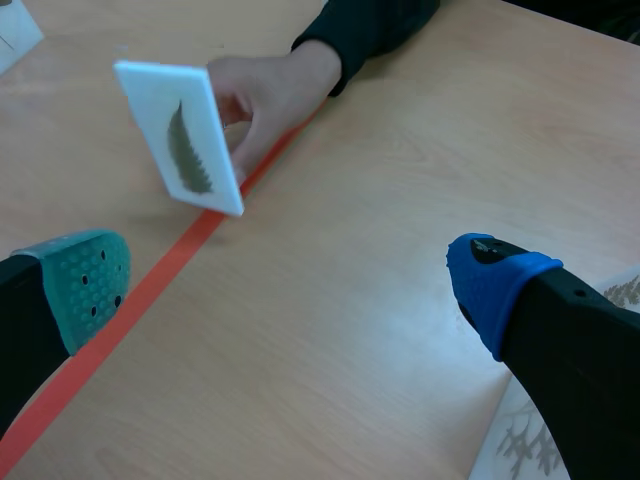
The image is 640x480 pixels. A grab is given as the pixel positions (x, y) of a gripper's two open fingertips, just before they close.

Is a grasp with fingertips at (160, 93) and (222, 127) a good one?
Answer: No

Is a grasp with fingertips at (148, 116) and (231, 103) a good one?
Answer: No

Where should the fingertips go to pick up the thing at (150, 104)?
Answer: [[113, 95], [230, 125]]

